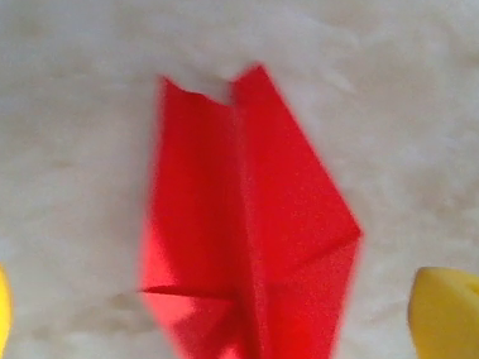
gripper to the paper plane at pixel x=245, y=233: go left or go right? Right
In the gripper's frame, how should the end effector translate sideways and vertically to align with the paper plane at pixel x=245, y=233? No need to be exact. Right: 0.02 metres; down: 0.07 metres
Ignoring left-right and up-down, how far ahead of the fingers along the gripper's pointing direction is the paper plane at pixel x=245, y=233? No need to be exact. 0.10 metres
